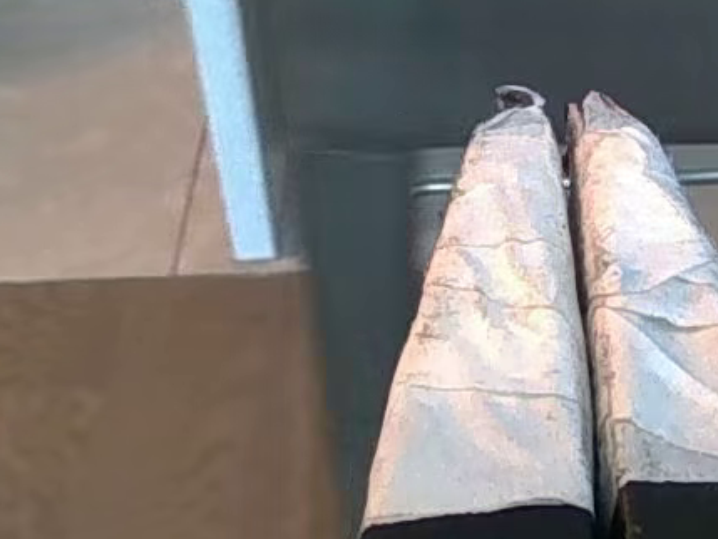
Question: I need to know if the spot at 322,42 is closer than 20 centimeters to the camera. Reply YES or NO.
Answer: NO.

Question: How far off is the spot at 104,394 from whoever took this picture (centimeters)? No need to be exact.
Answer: 97 centimeters.

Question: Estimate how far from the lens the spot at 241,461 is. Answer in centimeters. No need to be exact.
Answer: 91 centimeters.

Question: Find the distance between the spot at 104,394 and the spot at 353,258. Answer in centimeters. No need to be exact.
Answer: 64 centimeters.

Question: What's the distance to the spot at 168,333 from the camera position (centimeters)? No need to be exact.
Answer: 102 centimeters.

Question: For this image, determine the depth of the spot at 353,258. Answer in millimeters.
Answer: 383 millimeters.

